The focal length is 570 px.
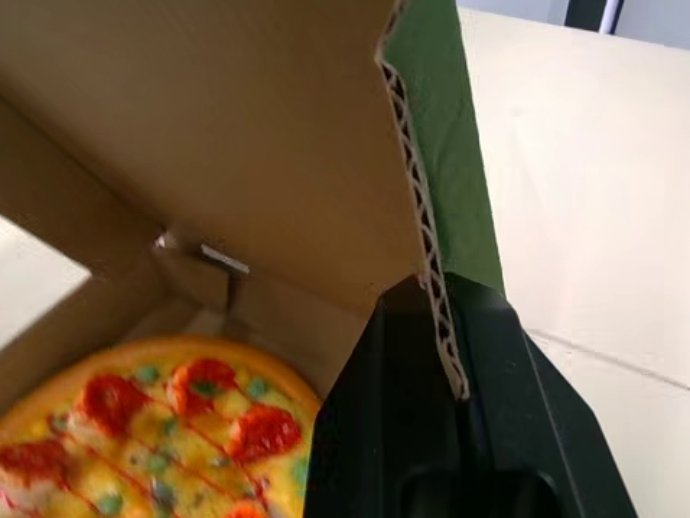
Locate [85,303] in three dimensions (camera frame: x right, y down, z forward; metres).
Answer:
(-0.127, 0.022, 0.290)

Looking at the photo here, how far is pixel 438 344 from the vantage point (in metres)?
0.07

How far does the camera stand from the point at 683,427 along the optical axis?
0.854 feet

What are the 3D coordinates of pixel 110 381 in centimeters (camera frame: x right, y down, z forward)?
(-10.9, 5.7, 27.6)

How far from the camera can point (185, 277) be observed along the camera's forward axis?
1.005 ft

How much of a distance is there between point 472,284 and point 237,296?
0.781ft

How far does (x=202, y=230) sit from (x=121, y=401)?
0.09 meters

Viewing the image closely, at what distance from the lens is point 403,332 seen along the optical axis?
0.07 m

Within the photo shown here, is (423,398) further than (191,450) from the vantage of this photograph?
No

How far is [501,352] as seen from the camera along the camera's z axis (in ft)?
0.22

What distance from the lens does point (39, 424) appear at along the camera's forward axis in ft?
0.88

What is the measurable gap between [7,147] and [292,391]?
16.0 cm

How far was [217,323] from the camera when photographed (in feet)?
1.03

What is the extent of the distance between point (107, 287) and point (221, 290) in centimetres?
5.5

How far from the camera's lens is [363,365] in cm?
6.9

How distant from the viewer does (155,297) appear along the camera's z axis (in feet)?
1.04

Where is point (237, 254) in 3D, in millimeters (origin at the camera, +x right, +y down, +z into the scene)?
(-51, -2, 276)

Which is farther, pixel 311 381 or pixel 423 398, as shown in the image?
pixel 311 381
